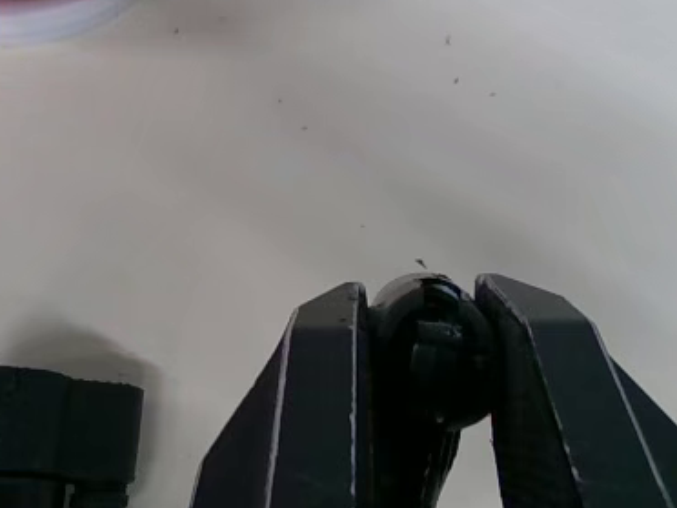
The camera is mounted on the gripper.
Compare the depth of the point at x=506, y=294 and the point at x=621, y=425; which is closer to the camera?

The point at x=621, y=425

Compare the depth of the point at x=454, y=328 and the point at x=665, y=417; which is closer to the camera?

The point at x=665, y=417

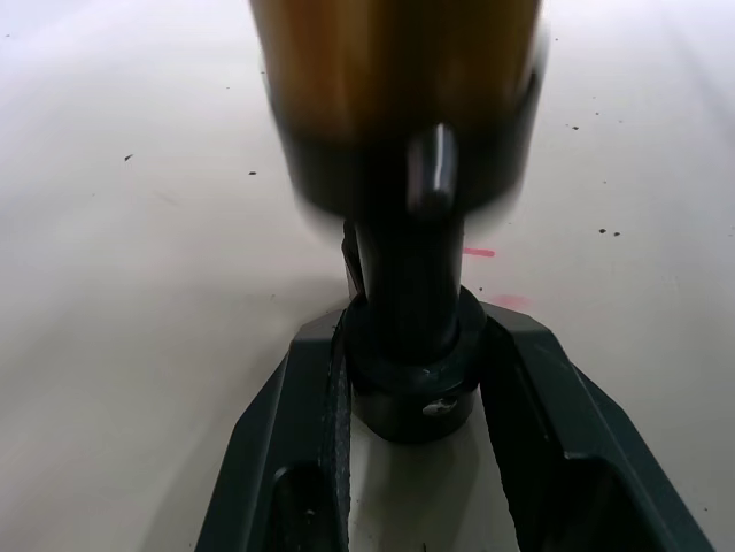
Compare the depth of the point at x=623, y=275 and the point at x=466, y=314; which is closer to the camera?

The point at x=466, y=314

